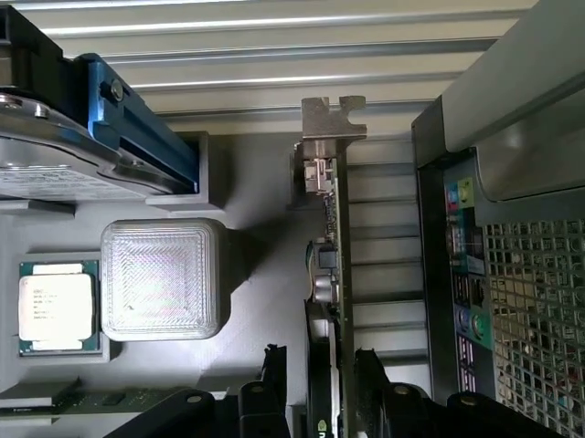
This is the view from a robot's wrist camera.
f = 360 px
Operator: Does the gpu located at (331, 274) appear deeper in the image than the blue rail located at (137, 118)? Answer yes or no.
Robot: yes
Operator: How far from the grey tray located at (255, 237) is the gpu located at (331, 274) in inches? Tell me briefly.
Robot: About 3.3 inches apart.
Operator: The blue rail located at (137, 118) to the processor chip located at (58, 306), how far in inches? Tell me briefly.
Robot: Straight line: 5.8 inches.
Operator: How far is the spot at pixel (41, 142) from the memory stick located at (109, 399) in inches? Tell me briefly.
Robot: Roughly 6.8 inches.
Operator: Let me know the depth of the memory stick located at (109, 399). Answer in inches. Tell me briefly.
Robot: Close to 8.1 inches.
Operator: How much distance separates the camera from the spot at pixel (195, 108) in inches? Tell me briefly.
Robot: Estimated at 9.2 inches.
Operator: The spot at pixel (553, 301) closer than the spot at pixel (37, 23)? Answer yes or no.
Robot: yes
Operator: Along the viewing direction, how far away is the grey tray located at (255, 237) in inches? Answer in a sentence.
Robot: It's about 8.8 inches away.
